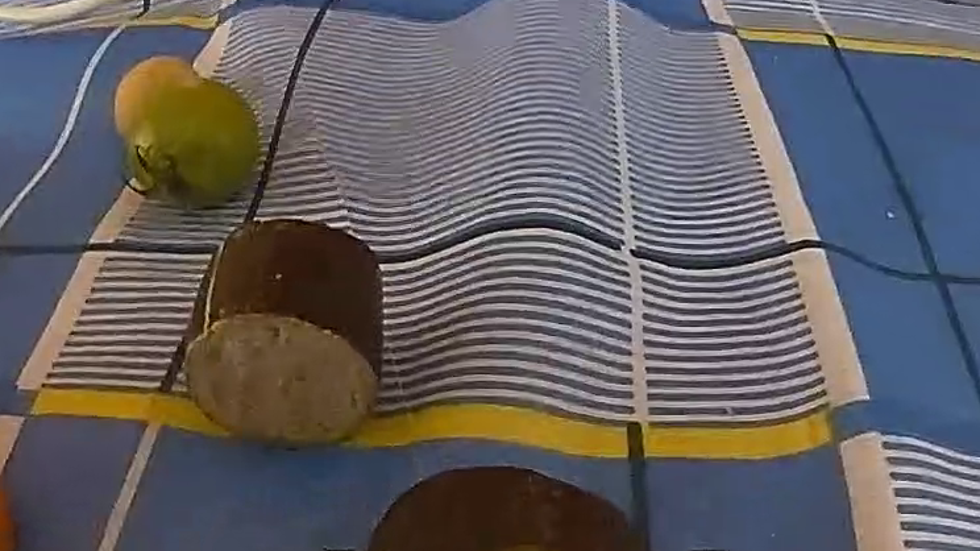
**Question:** If this image were a map with north pointing up, which of the green fruit located at (x=190, y=133) or the cut stub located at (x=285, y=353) would lie further north?
**Answer:** The green fruit.

**Question:** Suppose the image is a map with north at the bottom. Is the cut stub north of the green fruit located at (x=190, y=133)?
**Answer:** Yes.

**Question:** Would pulling the cut stub to the left bring it closer to the centre of the photo?
**Answer:** No.

**Question:** Sliding the camera sideways to get the cut stub out of the shot quickest, which way should it move, right or left?
**Answer:** Right.

